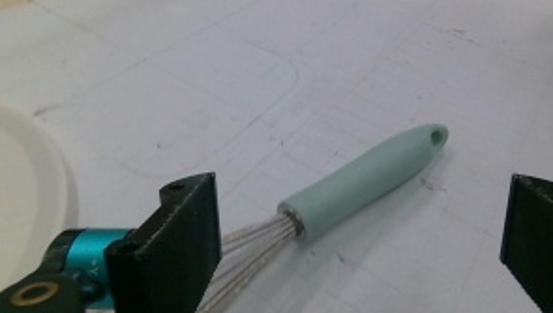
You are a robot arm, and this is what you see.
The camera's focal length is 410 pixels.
Check if point <315, 57> is closer to camera than point <34, 192>. Write 1 for yes and 0 for no.
Answer:
0
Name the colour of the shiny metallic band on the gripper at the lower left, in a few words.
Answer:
Teal blue
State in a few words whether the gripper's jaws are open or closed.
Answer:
Open
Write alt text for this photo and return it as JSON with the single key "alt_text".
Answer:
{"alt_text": "A whisk with a pale green handle lies on a marked white surface between two black gripper fingers, with the edge of a round whitish object at the left."}
